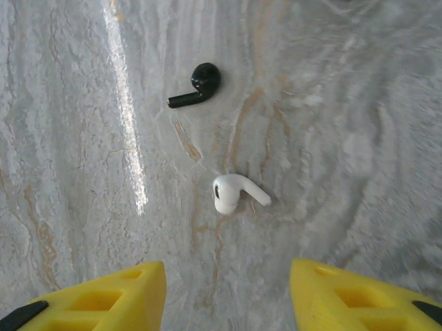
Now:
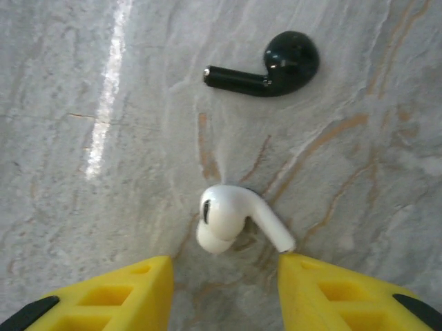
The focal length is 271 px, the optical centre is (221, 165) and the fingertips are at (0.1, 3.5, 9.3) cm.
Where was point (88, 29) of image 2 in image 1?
[105, 105]
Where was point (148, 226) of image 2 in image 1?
[172, 198]
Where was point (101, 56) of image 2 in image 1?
[115, 115]
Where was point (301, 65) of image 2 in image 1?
[210, 79]
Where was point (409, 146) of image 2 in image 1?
[293, 95]
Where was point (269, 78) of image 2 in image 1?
[199, 92]
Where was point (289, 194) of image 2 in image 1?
[240, 148]
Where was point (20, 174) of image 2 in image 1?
[96, 195]
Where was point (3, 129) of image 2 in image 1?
[80, 175]
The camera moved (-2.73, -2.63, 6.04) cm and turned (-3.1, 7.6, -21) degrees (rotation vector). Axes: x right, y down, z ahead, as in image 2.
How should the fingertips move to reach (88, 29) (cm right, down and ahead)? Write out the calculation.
In image 1: (105, 105)
Lens distortion: small
Corrected for the turn = (105, 105) rotated by (3.1, -7.6, 21) degrees = (93, 38)
Shift in y = 38 - 29 = 9 px, too small to triangulate
Depth by eye ≈ 8.4 cm
Right of the camera = (x - centre x) · depth / focal length = (88 - 221) · 8.4 / 271 = -4.1 cm
Down from the camera = (y - centre y) · depth / focal length = (29 - 165) · 8.4 / 271 = -4.2 cm
From the fingertips = (right, down, depth) - fingertips = (-4.1, -4.2, 8.4) - (0.1, 3.5, 9.3) = (-4.2, -7.7, -0.9) cm
Would the fingertips close on that exact spot? no
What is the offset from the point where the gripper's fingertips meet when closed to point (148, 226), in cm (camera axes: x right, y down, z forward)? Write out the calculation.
In image 1: (172, 198)
Lens distortion: small
Corrected for the turn = (172, 198) rotated by (3.1, -7.6, 21) degrees = (128, 157)
Shift in y = 157 - 226 = -69 px
Pixels from centre = 157 - 165 = -8 px
Depth = (focal length · move down - pixels from centre · move ahead) / shift = (271 · (-2.63) - (-8) · 6.04) / (-69) = (-712.73 - (-48.32)) / (-69) = -664.41 / (-69) = 9.6 cm
Right of the camera = (x - centre x) · depth / focal length = (148 - 221) · 9.6 / 271 = -2.6 cm
Down from the camera = (y - centre y) · depth / focal length = (226 - 165) · 9.6 / 271 = 2.2 cm
From the fingertips = (right, down, depth) - fingertips = (-2.6, 2.2, 9.6) - (0.1, 3.5, 9.3) = (-2.7, -1.3, 0.3) cm
Would the fingertips close on that exact spot? maybe
